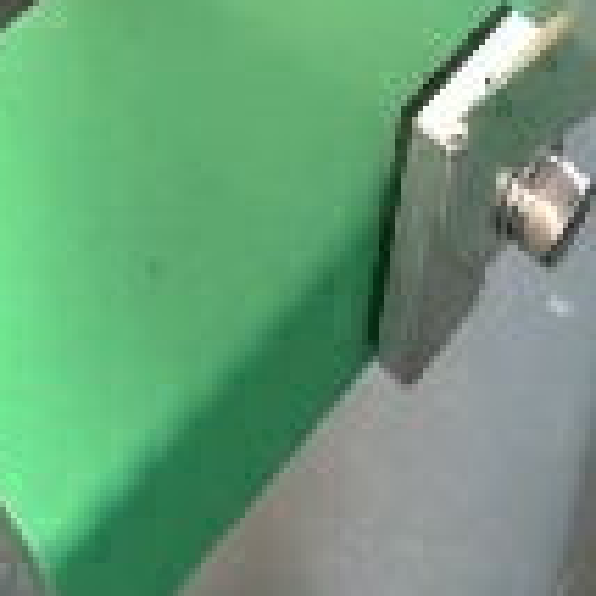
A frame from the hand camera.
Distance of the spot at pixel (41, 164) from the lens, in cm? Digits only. 12.1
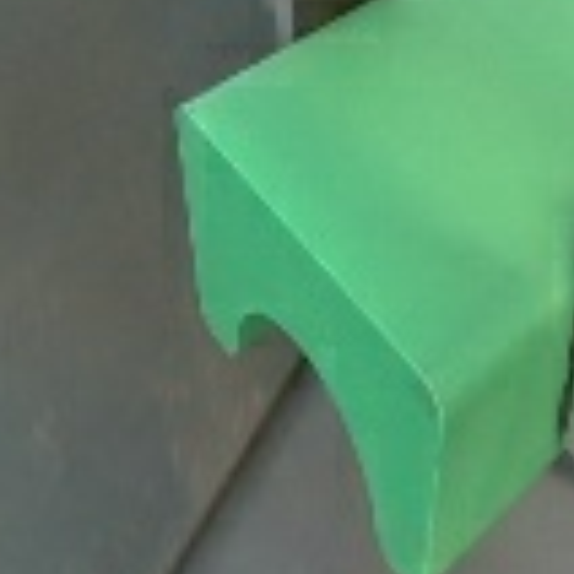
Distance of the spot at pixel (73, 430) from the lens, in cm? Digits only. 24.2
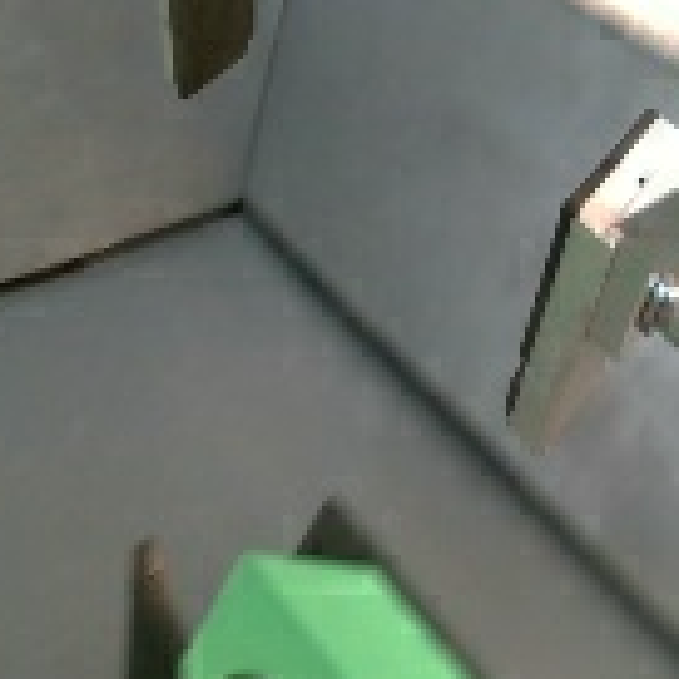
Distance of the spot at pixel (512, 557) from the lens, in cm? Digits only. 39.3
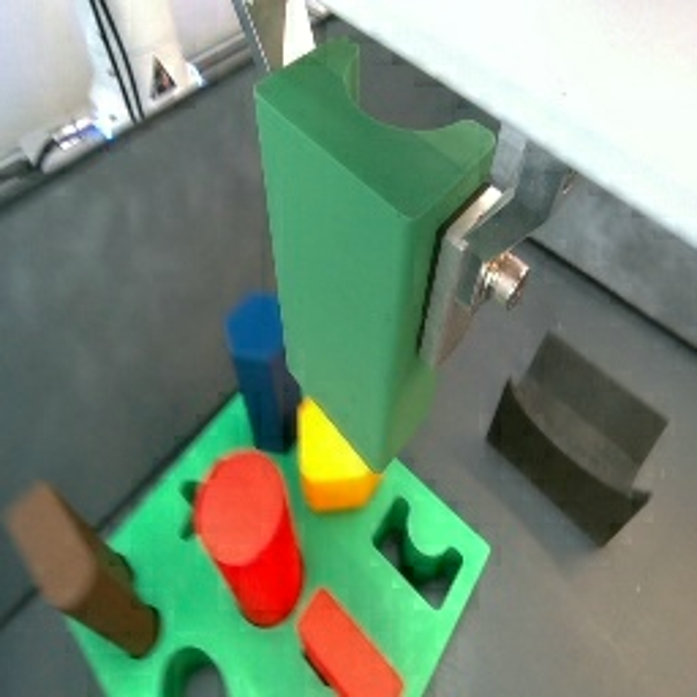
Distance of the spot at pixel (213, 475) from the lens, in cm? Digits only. 24.6
